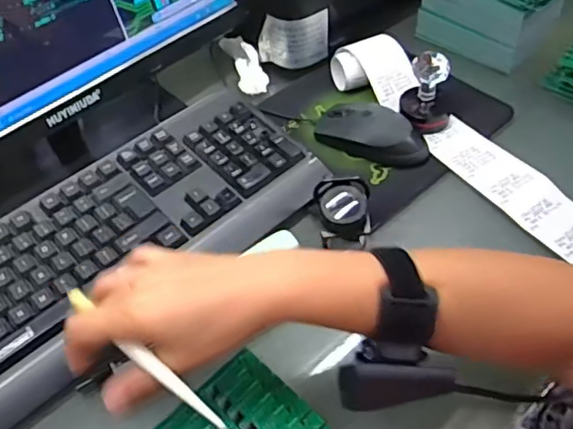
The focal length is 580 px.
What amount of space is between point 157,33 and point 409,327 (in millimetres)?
382

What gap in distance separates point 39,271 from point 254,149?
8.38 inches

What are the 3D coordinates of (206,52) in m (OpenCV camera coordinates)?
(-0.096, -0.193, 0.690)

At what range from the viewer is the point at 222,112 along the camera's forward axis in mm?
568

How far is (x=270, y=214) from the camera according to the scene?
507 millimetres

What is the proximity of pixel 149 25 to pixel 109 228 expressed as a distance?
0.207 m

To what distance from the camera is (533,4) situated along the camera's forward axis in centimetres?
56.1

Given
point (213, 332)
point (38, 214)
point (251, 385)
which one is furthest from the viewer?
point (38, 214)

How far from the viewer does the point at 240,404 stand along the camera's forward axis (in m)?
0.403

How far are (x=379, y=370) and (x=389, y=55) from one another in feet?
1.218

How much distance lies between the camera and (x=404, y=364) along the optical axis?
36.7 cm

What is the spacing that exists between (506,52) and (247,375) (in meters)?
0.441

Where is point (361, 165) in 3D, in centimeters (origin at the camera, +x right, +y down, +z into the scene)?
(7.3, -4.7, 56.2)

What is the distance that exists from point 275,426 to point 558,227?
0.952 ft

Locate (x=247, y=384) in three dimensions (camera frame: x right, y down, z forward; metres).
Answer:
(-0.027, 0.120, 0.409)

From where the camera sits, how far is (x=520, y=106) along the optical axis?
65.2 centimetres

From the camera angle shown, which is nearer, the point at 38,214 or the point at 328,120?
the point at 38,214

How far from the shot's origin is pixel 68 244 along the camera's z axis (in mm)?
479

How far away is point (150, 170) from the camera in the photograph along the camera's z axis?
1.724 feet

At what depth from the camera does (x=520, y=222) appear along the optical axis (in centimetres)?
50.1

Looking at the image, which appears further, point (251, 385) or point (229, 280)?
point (251, 385)

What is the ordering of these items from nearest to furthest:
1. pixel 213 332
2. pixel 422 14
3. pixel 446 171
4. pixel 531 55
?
pixel 213 332, pixel 446 171, pixel 531 55, pixel 422 14

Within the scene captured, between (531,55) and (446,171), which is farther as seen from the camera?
(531,55)
